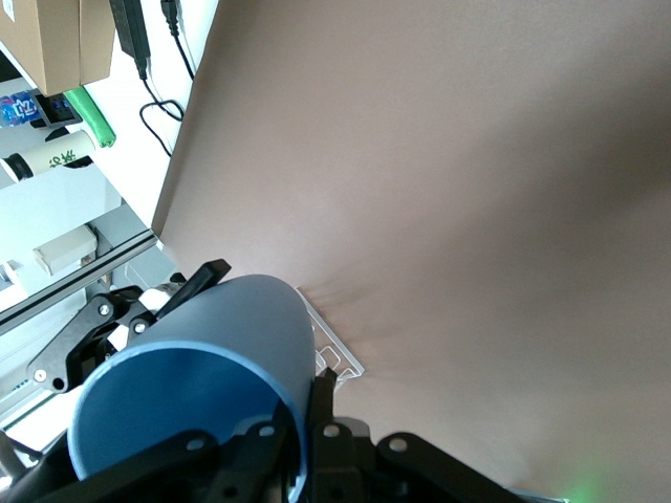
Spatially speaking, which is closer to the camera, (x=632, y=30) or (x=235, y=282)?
(x=235, y=282)

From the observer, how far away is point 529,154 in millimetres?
399

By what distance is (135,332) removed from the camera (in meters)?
0.297

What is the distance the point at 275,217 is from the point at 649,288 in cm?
55.8

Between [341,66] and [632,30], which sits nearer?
[632,30]

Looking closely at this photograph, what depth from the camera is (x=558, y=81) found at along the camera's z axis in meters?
0.350

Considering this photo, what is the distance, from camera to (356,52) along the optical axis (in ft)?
1.502

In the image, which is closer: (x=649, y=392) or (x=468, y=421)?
(x=649, y=392)

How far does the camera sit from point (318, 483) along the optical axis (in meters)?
0.089

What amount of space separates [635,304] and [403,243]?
0.913 ft

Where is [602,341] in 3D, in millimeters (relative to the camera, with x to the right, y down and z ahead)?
(303, 101, 462)

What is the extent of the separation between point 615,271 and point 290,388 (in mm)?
410

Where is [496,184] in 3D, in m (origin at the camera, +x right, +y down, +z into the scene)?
(0.172, -0.074, 0.439)

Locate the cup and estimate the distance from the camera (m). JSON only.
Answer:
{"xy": [200, 387], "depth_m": 0.186}

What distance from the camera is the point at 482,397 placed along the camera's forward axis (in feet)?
2.149

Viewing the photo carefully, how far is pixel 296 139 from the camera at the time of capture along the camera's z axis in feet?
1.966

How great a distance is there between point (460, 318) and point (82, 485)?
0.549m

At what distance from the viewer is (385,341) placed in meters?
0.743
